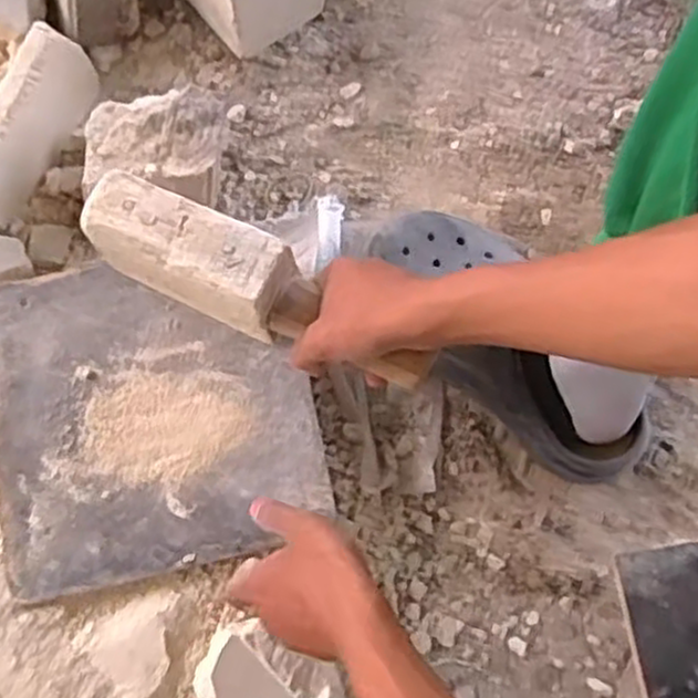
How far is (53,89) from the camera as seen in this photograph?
2.338 feet

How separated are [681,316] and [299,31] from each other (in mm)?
531

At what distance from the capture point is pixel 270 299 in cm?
56.4

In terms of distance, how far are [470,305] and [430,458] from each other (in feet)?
0.756

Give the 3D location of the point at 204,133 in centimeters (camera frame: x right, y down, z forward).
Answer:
(-11.3, -16.8, 66.8)

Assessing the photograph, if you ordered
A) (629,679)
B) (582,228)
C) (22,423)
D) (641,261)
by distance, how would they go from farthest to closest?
1. (582,228)
2. (22,423)
3. (629,679)
4. (641,261)

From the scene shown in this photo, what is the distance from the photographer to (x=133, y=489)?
62.1cm

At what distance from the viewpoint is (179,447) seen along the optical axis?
2.057 ft

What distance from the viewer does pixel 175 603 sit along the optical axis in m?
0.611

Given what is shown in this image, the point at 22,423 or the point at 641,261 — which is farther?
the point at 22,423

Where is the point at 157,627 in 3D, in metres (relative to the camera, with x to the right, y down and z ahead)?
(-0.136, 0.199, 0.602)

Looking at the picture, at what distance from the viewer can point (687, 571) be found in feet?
1.781

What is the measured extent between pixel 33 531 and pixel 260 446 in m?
0.173

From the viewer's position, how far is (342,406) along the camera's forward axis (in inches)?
27.02

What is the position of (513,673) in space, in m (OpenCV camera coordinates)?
(0.129, 0.253, 0.655)

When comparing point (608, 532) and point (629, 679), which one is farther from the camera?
point (608, 532)

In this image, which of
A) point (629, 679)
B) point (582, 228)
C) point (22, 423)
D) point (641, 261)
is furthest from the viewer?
point (582, 228)

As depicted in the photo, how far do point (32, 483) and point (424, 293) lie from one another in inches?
13.08

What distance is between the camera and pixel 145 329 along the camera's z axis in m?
0.652

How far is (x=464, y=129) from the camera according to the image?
0.761 metres

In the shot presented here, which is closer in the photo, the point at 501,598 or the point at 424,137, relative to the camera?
the point at 501,598

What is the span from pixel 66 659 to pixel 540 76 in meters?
0.619

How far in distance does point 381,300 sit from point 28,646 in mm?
346
